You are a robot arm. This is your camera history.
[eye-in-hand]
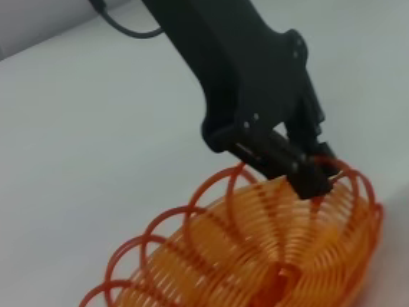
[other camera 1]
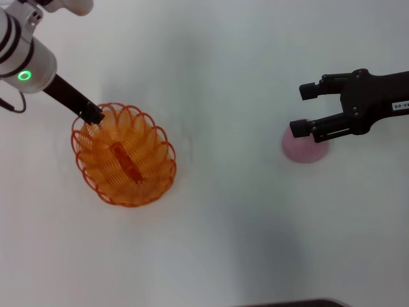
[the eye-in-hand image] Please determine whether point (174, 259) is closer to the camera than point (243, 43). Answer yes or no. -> no
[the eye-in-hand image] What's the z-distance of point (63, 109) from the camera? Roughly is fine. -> 79 centimetres
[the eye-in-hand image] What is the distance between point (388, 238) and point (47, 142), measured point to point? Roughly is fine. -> 35 centimetres
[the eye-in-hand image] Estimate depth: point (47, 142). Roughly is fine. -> 75 centimetres
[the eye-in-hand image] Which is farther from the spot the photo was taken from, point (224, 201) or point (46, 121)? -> point (46, 121)
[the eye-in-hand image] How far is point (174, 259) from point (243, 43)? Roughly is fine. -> 14 centimetres
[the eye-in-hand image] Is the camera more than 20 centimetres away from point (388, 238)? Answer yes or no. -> yes
